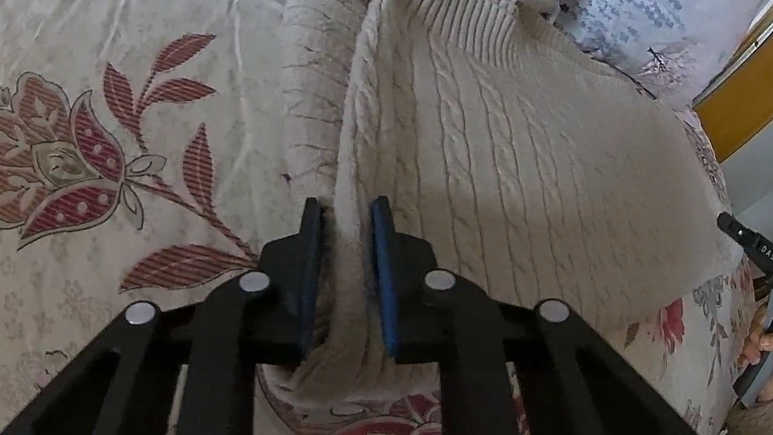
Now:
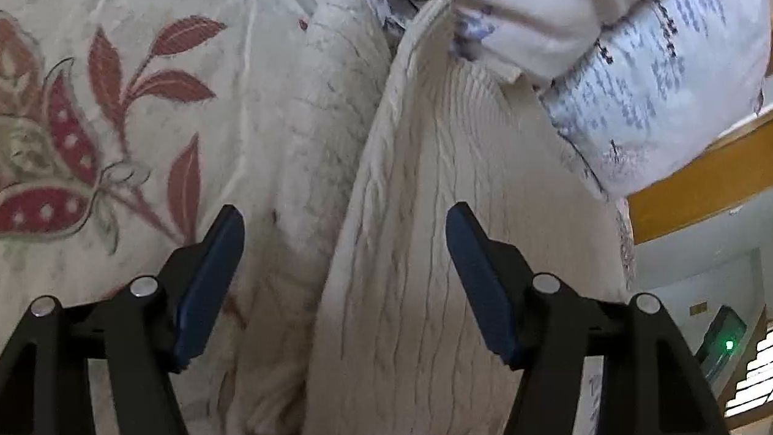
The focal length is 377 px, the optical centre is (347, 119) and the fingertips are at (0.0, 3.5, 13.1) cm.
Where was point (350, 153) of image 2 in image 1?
[339, 96]
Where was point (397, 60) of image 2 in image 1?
[368, 12]
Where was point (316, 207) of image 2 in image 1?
[316, 143]
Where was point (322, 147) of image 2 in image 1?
[311, 95]
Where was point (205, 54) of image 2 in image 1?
[200, 61]
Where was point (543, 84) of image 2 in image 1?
[552, 10]
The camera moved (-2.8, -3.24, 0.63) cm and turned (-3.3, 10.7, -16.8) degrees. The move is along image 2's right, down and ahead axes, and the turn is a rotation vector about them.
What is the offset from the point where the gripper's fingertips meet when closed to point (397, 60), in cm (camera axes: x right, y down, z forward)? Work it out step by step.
In image 1: (368, 12)
Lens distortion: small
Corrected for the turn = (368, 12) rotated by (3.3, -10.7, 16.8) degrees = (332, -11)
Disparity in y = -11 − 60 = -71 px
Pixels from centre = -11 − 119 = -130 px
Depth = (focal length × move down − pixels from centre × move ahead) ÷ disparity = (377 × (-3.24) − (-130) × 0.63) ÷ (-71) = (-1221.48 − (-81.9)) ÷ (-71) = -1139.58 ÷ (-71) = 16.1 cm
Right of the camera = (x − centre x) × depth ÷ focal length = (397 − 347) × 16.1 ÷ 377 = 2.1 cm
Down from the camera = (y − centre y) × depth ÷ focal length = (60 − 119) × 16.1 ÷ 377 = -2.5 cm
Offset = (right, down, depth) − fingertips = (2.1, -2.5, 16.1) − (0.0, 3.5, 13.1) = (2.1, -6.0, 3.0) cm
Would closing now pinch that exact spot? no
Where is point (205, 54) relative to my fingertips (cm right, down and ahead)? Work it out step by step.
In image 1: (200, 61)
Lens distortion: small
Corrected for the turn = (200, 61) rotated by (3.3, -10.7, 16.8) degrees = (140, -23)
Disparity in y = -23 − 54 = -77 px
Pixels from centre = -23 − 119 = -142 px
Depth = (focal length × move down − pixels from centre × move ahead) ÷ disparity = (377 × (-3.24) − (-142) × 0.63) ÷ (-77) = (-1221.48 − (-89.46)) ÷ (-77) = -1132.02 ÷ (-77) = 14.7 cm
Right of the camera ≈ -5.9 cm
Down from the camera ≈ -2.7 cm
Offset = (right, down, depth) − fingertips = (-5.9, -2.7, 14.7) − (0.0, 3.5, 13.1) = (-5.9, -6.2, 1.6) cm
Would closing now pinch that exact spot? no
